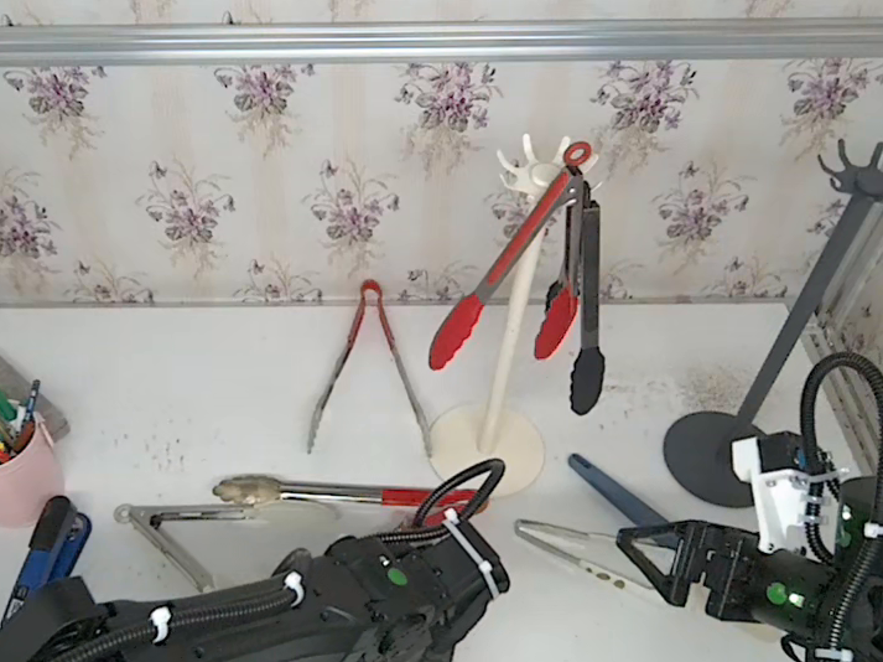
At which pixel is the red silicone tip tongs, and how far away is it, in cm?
(461, 317), 83.9 cm
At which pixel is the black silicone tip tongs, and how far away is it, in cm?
(588, 373), 87.7 cm
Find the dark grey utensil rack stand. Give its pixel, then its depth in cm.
(700, 443), 110.0 cm
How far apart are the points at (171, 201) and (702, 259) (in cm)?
71.6
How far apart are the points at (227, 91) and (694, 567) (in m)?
0.729
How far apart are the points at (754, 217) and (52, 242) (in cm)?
92.7
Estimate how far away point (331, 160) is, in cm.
111.5
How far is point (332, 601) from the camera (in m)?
0.576
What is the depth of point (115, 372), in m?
1.225
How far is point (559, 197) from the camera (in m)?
0.737
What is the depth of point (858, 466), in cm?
108.1
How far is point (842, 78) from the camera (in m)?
1.037
